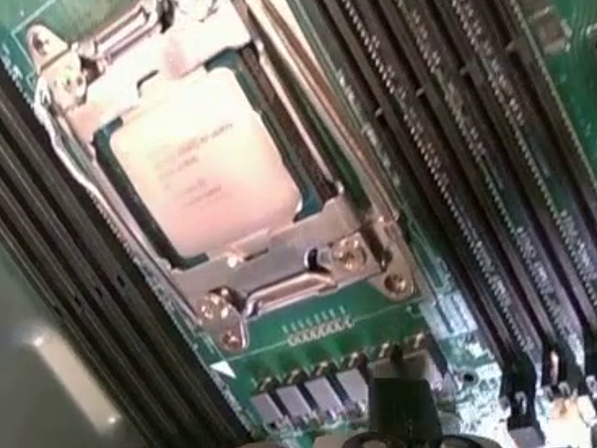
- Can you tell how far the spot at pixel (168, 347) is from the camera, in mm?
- approx. 199 mm
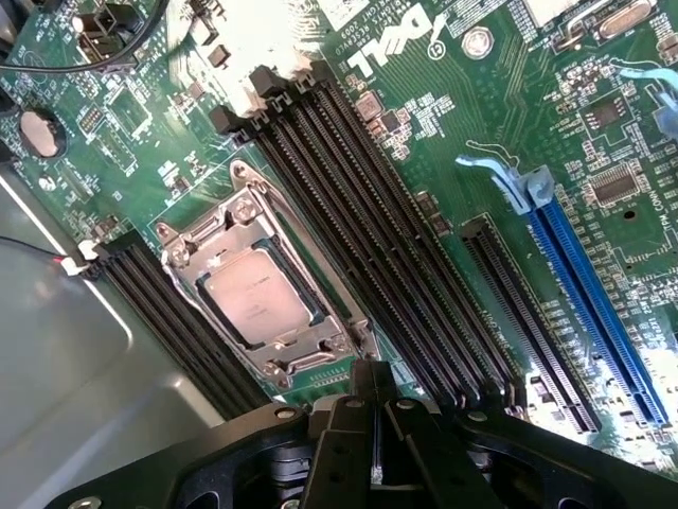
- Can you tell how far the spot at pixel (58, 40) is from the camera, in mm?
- approx. 166 mm
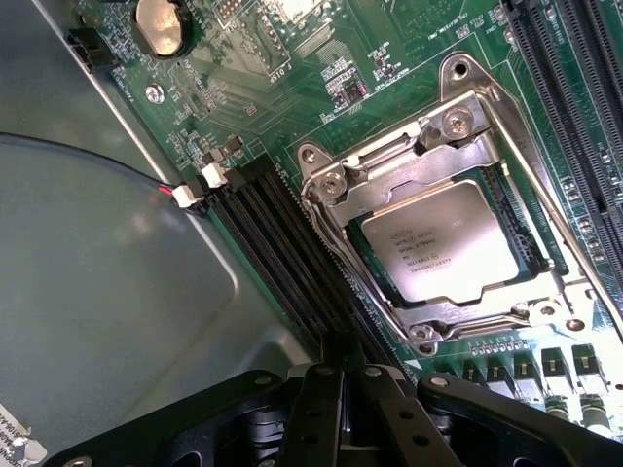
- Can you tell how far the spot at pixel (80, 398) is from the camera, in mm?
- approx. 119 mm
